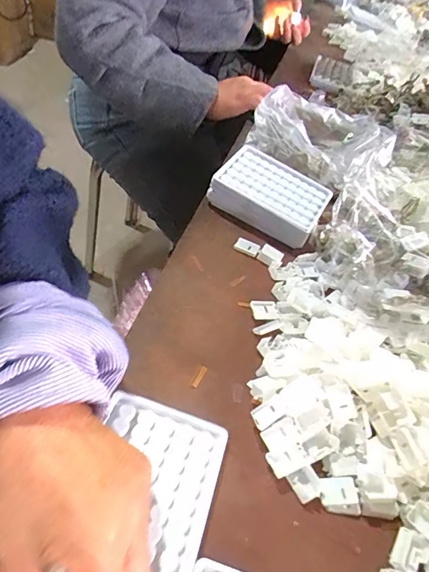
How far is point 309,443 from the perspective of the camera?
332 millimetres

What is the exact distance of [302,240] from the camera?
477mm

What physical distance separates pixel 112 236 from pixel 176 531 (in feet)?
4.511

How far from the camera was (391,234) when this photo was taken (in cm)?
42.4

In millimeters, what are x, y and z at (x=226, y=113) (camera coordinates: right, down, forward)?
(21, -306, 733)

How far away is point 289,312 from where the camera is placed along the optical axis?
419 millimetres

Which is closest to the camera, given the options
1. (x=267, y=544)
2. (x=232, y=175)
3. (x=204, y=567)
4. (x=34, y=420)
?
(x=34, y=420)

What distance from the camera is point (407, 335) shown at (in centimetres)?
38.2

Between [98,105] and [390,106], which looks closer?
[390,106]

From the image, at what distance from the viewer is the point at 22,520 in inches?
8.21

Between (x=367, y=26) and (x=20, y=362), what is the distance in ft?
4.509

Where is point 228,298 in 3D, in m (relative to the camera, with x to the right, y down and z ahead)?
(0.015, 0.013, 0.424)

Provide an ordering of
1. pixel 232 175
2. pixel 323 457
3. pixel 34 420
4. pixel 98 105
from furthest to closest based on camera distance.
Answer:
pixel 98 105 → pixel 232 175 → pixel 323 457 → pixel 34 420

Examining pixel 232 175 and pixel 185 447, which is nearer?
pixel 185 447

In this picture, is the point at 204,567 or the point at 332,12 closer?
the point at 204,567

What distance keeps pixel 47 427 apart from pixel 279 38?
937mm

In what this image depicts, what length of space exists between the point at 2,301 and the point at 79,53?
1.654 feet

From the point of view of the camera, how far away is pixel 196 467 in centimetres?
30.6

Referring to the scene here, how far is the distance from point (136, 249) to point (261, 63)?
2.666 feet

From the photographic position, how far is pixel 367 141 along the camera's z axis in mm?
600

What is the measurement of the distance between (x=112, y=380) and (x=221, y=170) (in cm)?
30.8

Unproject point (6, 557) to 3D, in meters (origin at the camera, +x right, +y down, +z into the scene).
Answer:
(-0.104, 0.136, 0.207)

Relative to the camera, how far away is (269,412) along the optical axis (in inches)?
13.03
